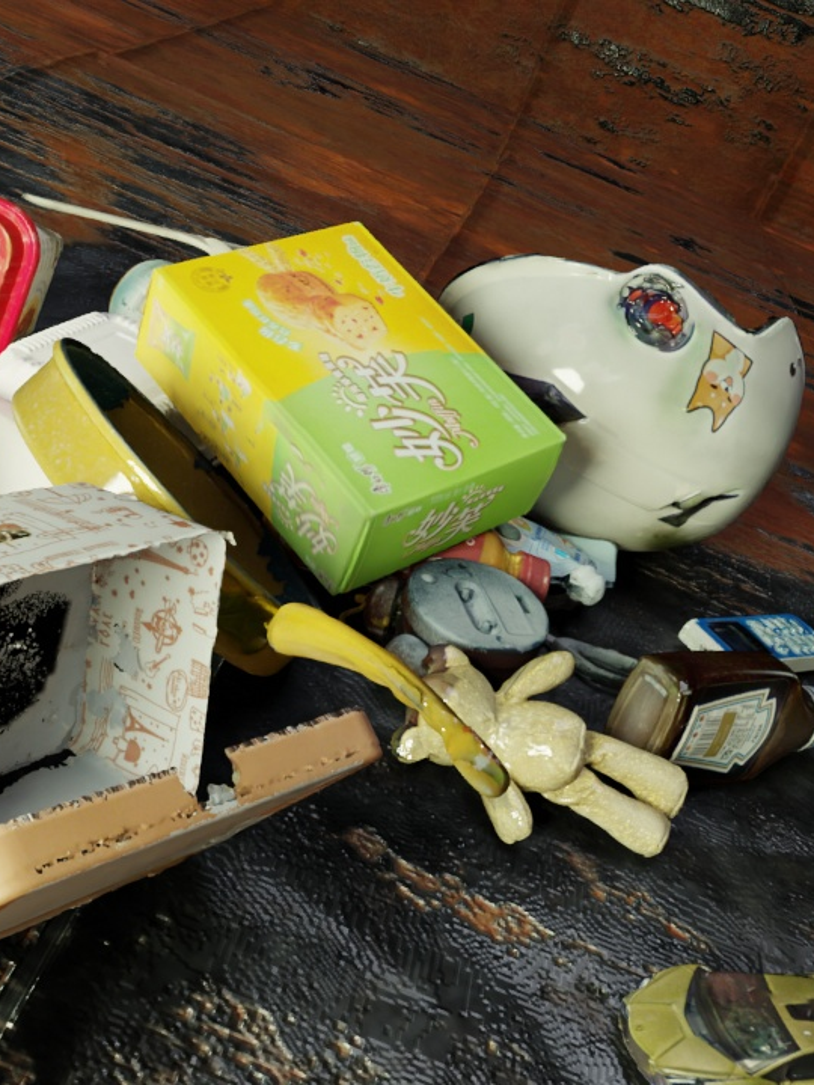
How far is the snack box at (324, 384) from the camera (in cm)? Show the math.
Edge pixels: (204, 256), (463, 539)
True span ≈ 22.3 cm
Apparent span = √((463 - 204)² + (539 - 256)²) = 384 px
Focal length ≈ 1380 px
Distance from the camera = focal length · true span / apparent span = 1380 · 22.3 / 384 = 80.1 cm
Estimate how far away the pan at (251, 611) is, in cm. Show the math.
Edge pixels: (54, 345), (499, 796)
True span ≈ 29.1 cm
Apparent span = √((499 - 54)² + (796 - 345)²) = 634 px
Distance from the camera = focal length · true span / apparent span = 1380 · 29.1 / 634 = 63.3 cm
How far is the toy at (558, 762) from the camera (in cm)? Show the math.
Edge pixels: (431, 660), (666, 843)
True span ≈ 15.3 cm
Apparent span = √((666 - 431)² + (843 - 660)²) = 298 px
Distance from the camera = focal length · true span / apparent span = 1380 · 15.3 / 298 = 70.9 cm
